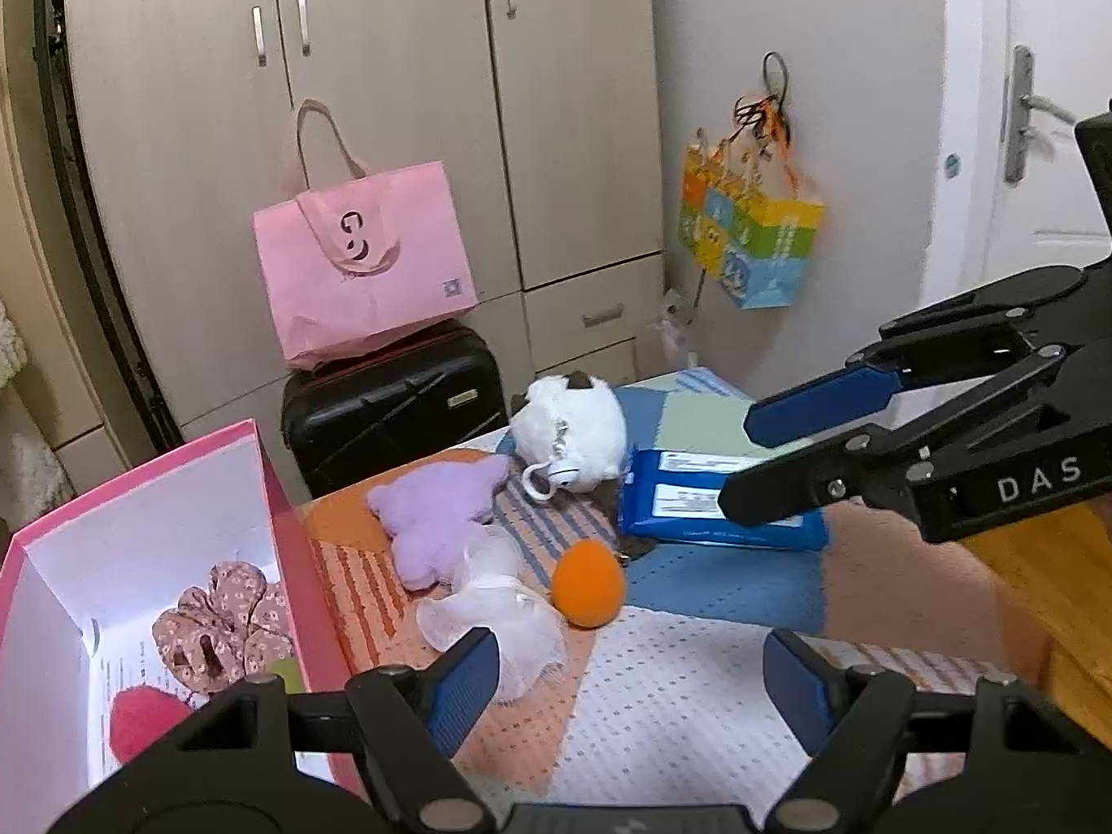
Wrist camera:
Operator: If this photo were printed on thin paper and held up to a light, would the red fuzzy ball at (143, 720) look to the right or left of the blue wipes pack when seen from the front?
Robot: left
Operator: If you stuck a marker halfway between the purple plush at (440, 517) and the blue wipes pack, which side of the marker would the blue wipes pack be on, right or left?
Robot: right
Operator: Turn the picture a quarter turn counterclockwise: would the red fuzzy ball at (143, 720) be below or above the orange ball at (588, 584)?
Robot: below
